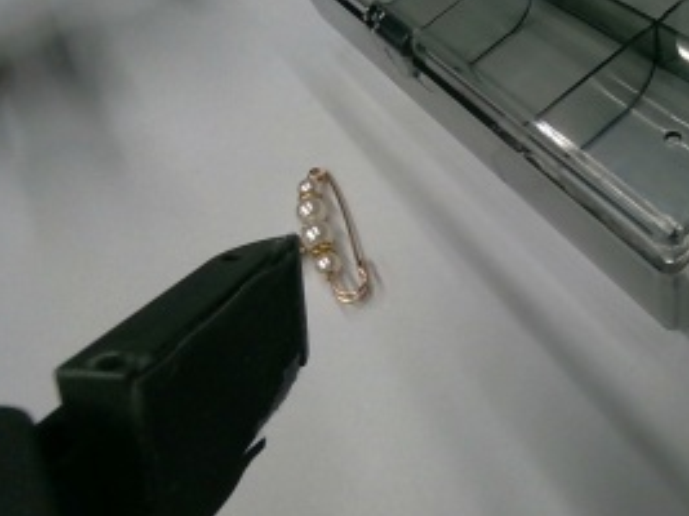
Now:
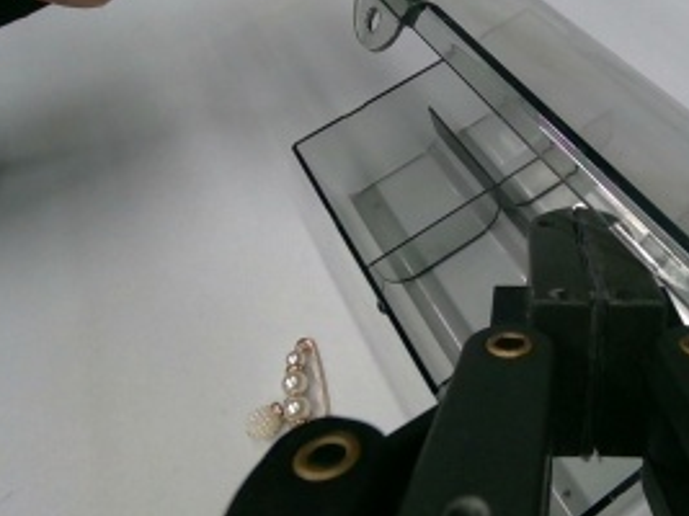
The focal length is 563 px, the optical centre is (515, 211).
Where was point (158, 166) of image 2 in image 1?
[130, 44]
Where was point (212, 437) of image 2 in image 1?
hidden
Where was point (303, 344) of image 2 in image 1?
[316, 173]
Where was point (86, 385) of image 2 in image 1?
[66, 261]
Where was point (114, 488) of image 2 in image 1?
hidden
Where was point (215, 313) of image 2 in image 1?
[208, 165]
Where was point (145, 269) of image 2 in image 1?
[124, 140]
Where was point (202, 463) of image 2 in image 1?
hidden
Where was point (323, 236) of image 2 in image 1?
[326, 70]
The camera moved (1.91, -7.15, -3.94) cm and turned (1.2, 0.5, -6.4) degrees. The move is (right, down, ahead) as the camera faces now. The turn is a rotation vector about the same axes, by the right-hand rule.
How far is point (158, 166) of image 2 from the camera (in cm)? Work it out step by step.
Match in image 1: (130, 44)
Lens distortion: small
Corrected for the turn = (130, 44) rotated by (-1.2, -0.5, 6.4) degrees = (146, 14)
Parallax in y = 14 - 166 = -152 px
Pixels from centre = 14 - 211 = -197 px
Depth = (focal length × move down - pixels from centre × move ahead) / parallax = (563 × (-7.15) - (-197) × (-3.94)) / (-152) = (-4025.45 - 776.18) / (-152) = -4801.63 / (-152) = 31.6 cm
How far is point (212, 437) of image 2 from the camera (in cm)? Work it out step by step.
Match in image 1: hidden, so can't triangulate
Estimated depth ≈ 21.9 cm
